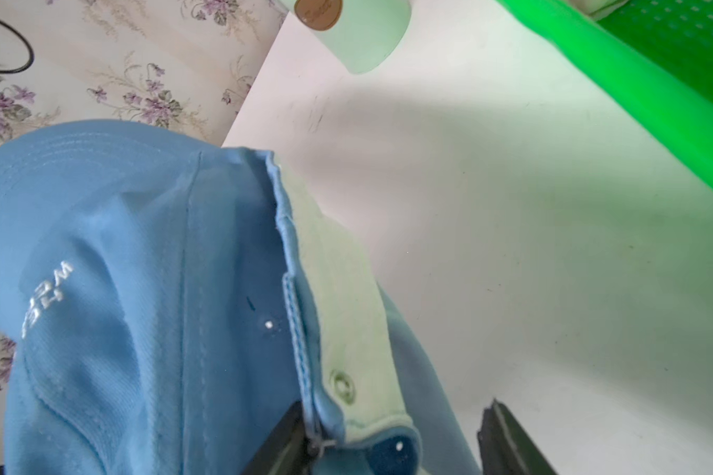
(1) In the camera on the hand, the brim located at (46, 152) is how much up or down from the gripper center line (mm)?
Solution: 36 mm up
(2) Along the approach vector, what's the offset from the TCP to the brim located at (46, 152) (mm)?
Solution: 112 mm
(3) Relative to the gripper, how far over to the left or right is the brim located at (46, 152) (mm)?
Solution: 178 mm to the left
